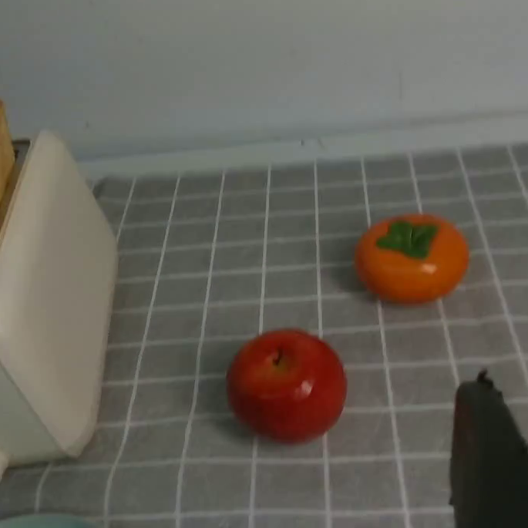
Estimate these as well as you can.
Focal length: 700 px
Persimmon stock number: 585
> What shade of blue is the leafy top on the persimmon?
It's green, not blue.
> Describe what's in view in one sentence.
A red apple and an orange persimmon sit on a gray cloth with a white grid pattern, with a white object at the left edge and a dark gripper part at the lower right.
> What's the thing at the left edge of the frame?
It's a white, smooth-sided object with a bit of tan, wood-like material at its top.
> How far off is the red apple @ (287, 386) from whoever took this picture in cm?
approximately 43.6 centimetres
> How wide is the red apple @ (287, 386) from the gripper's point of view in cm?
approximately 7.8 centimetres
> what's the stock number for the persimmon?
The persimmon's stock number is 585.
